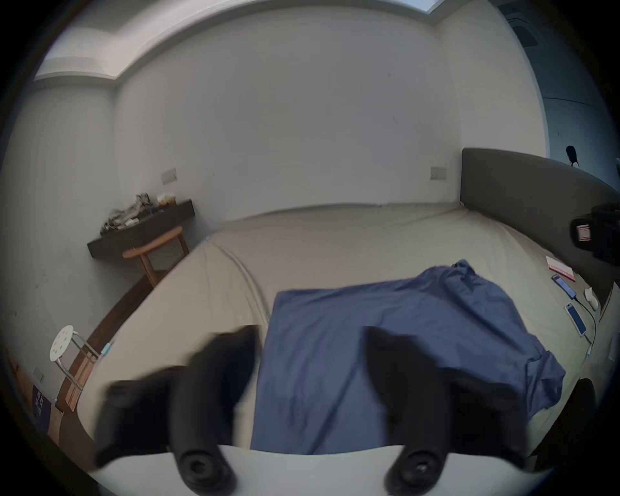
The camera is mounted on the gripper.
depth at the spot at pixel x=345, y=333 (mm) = 365
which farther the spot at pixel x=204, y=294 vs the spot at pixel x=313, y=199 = spot at pixel x=313, y=199
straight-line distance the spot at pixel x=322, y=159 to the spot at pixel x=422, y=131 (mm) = 837
